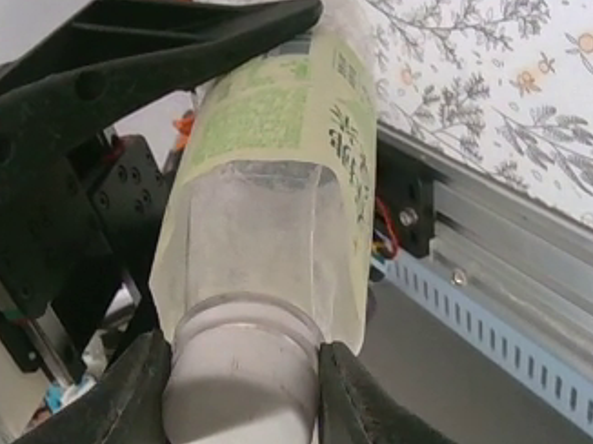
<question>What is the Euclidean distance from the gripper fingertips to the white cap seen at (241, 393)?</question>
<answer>0.021 meters</answer>
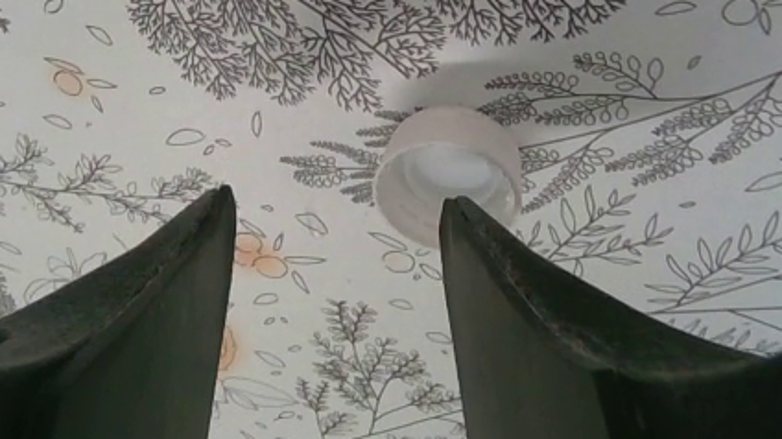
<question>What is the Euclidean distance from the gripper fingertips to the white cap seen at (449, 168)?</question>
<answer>0.029 meters</answer>
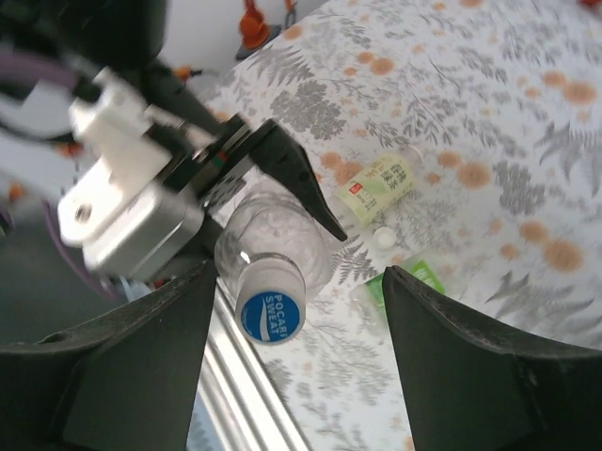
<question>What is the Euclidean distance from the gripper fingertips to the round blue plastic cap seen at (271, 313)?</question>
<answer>0.021 meters</answer>
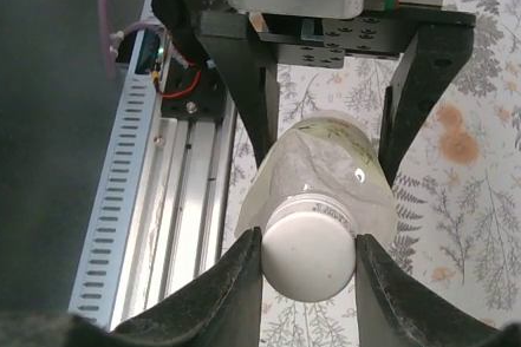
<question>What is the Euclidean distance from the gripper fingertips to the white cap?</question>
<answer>0.012 meters</answer>
